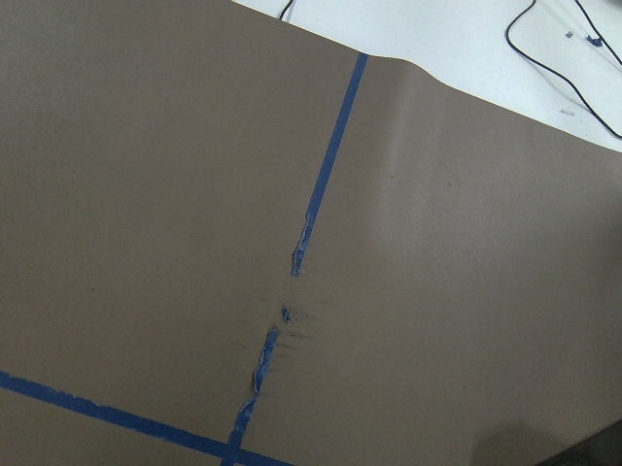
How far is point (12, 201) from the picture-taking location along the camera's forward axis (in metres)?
0.364

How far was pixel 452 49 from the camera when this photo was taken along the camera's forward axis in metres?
0.652

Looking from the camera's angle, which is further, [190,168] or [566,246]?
[566,246]

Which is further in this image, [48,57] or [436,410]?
[48,57]

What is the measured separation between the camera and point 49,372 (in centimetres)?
32.9

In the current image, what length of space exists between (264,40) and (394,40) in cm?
25.2

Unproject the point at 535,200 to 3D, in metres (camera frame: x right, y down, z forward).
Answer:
(0.229, -0.036, 0.462)

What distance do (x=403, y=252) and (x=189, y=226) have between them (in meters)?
0.193

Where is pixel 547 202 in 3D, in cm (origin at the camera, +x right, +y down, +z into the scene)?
(24.2, -3.4, 46.3)

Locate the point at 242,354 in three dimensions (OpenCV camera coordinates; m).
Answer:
(-0.055, 0.095, 0.359)

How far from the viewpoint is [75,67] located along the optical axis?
41.4cm

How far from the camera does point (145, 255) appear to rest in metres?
0.370

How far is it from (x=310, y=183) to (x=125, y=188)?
161 mm

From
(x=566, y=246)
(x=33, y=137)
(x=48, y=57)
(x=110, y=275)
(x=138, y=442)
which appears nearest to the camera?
(x=138, y=442)

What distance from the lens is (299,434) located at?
348 mm

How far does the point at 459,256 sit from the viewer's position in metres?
0.424

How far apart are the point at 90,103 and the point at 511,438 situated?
1.532 feet

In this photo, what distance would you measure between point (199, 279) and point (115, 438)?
13.0 centimetres

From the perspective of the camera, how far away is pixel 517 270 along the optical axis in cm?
43.1

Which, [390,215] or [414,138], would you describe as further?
[414,138]

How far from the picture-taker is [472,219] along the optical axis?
440 millimetres

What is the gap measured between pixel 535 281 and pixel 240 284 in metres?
0.279

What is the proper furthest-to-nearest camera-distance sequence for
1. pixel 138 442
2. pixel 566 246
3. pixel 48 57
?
pixel 566 246 → pixel 48 57 → pixel 138 442
